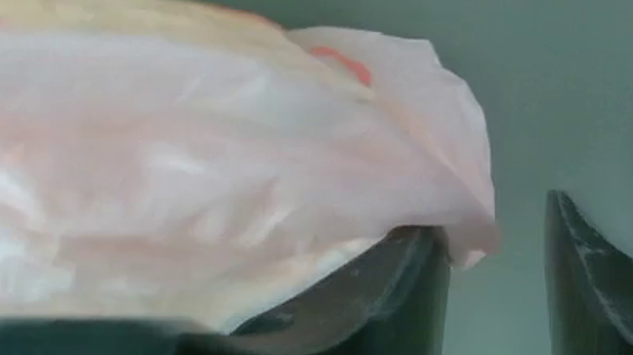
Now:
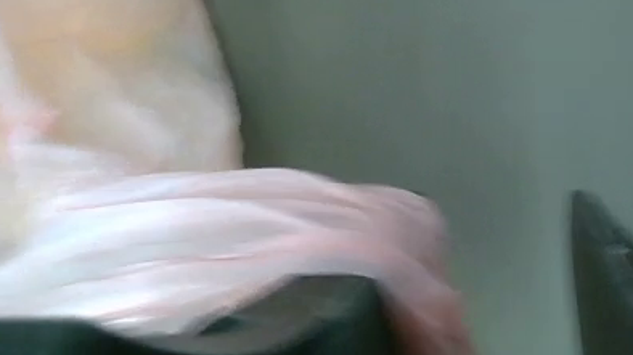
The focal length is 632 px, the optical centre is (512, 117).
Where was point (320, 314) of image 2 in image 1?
on the gripper
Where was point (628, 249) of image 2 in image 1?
on the gripper
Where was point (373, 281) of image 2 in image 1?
on the gripper
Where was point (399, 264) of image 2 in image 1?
on the gripper
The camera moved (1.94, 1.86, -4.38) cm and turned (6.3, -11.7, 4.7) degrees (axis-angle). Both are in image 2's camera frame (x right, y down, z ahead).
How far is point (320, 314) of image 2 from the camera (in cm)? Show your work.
Same point in image 1: it moves with the camera, so can't triangulate
Depth ≈ 7.7 cm
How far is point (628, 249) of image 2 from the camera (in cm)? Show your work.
Same point in image 1: it moves with the camera, so can't triangulate
Depth ≈ 10.2 cm
